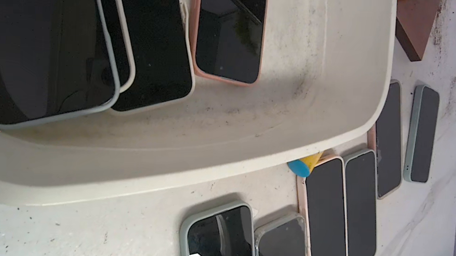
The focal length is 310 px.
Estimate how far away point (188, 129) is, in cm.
26.0
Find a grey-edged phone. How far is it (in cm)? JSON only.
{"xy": [424, 115], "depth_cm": 52.5}
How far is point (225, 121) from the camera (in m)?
0.283
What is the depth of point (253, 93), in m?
0.306
